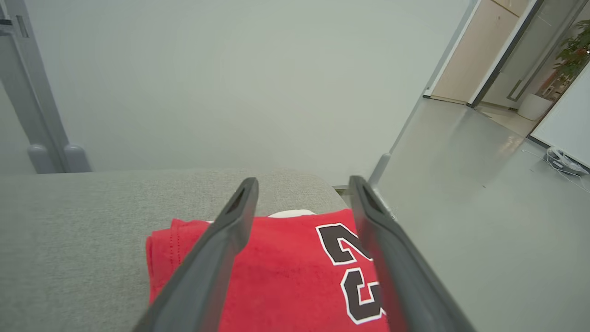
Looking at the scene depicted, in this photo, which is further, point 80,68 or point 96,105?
point 96,105

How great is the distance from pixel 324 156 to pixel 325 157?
1.0 cm

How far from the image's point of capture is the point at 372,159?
35.11 inches

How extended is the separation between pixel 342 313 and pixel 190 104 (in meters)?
0.541

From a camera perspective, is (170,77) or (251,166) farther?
(251,166)

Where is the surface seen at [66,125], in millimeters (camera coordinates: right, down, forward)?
(-513, -89, 493)

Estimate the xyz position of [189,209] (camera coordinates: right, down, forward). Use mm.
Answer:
(-134, 57, 292)

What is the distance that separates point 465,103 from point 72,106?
402.5cm

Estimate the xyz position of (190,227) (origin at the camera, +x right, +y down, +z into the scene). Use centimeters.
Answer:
(-8.4, 5.0, 18.4)

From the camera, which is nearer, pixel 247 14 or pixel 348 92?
pixel 247 14

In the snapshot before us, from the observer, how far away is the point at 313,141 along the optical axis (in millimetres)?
746

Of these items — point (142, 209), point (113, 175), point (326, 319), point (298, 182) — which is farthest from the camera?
point (298, 182)

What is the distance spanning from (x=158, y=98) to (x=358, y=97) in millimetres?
544

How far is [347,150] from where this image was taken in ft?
2.679

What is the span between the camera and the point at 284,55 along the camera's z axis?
1.832 feet

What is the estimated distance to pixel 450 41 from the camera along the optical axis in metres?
0.679

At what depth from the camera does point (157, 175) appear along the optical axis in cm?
33.7

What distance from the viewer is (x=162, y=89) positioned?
0.514 meters

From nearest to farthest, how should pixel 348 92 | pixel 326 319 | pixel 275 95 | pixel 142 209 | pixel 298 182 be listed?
pixel 326 319 → pixel 142 209 → pixel 298 182 → pixel 275 95 → pixel 348 92

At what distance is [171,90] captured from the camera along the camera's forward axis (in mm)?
522

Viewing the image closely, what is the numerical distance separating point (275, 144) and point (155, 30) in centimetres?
39.6

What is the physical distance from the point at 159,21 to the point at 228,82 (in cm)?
17.7

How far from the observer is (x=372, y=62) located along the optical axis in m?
0.644
